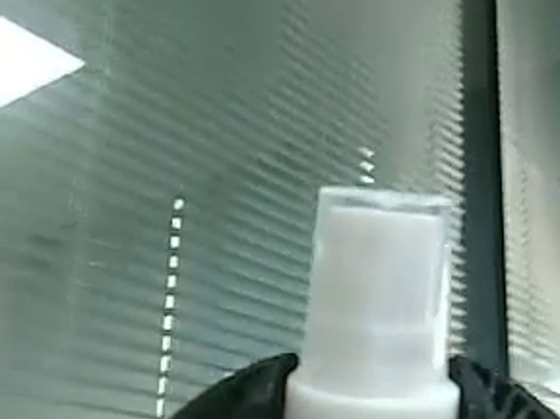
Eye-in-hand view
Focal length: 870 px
From the lens, the point at <543, 350> is about 130 cm away.
Between the point at <467, 167> and the point at <295, 45>, the greater distance from the camera belongs to the point at <467, 167>.
For the point at <285, 33> versus the point at <20, 208>, closer to the camera is the point at <20, 208>.
The point at <285, 33> lies at a distance from the point at <90, 134> of about 30 cm.
A straight line from the point at <504, 309> to the point at <20, 208> would be 73 cm long.
The point at <504, 309> appears at a camera distance of 124 cm.
The distance between the lens and the point at <90, 134> is 83 cm.
In the real scene, the point at <543, 350> and the point at <467, 167> are separated by 31 cm, point to point.
